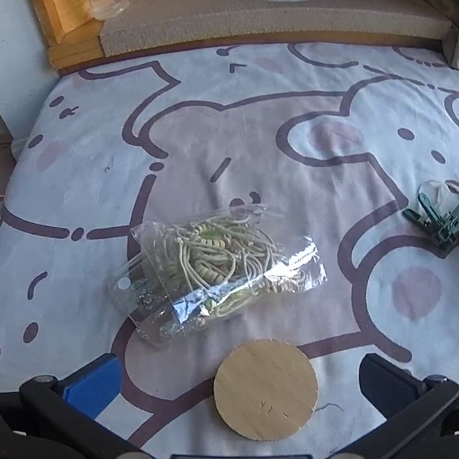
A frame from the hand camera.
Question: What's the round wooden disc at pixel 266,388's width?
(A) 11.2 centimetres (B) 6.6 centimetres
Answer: B

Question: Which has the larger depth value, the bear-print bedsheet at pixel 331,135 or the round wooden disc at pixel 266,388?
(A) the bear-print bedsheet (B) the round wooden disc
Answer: A

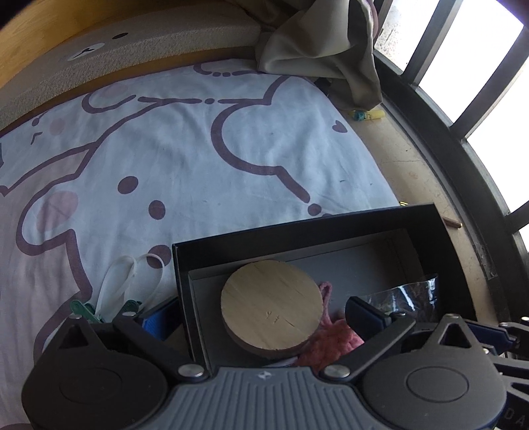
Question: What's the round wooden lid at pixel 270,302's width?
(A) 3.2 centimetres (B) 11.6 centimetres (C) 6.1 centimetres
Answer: C

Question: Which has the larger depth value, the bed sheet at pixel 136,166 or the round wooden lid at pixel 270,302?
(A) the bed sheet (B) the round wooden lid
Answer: A

